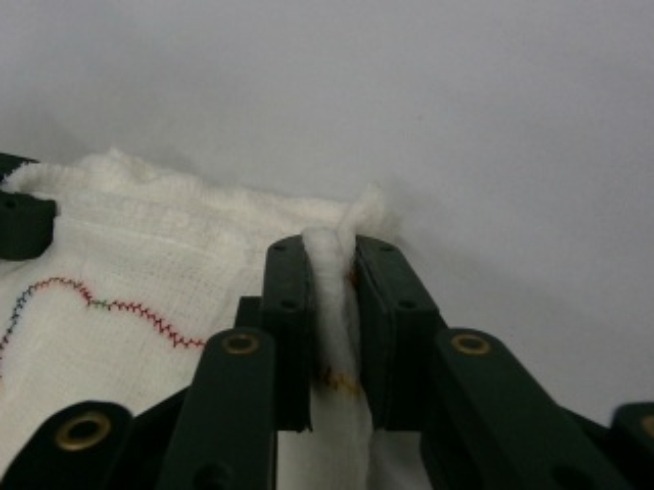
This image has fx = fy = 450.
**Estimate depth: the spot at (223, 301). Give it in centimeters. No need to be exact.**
10

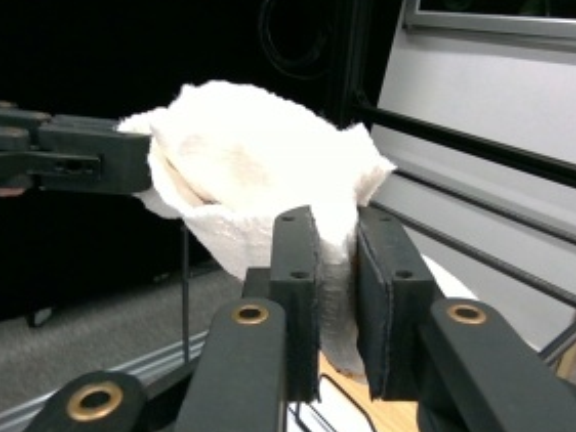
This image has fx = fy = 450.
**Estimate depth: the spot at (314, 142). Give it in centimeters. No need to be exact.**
14

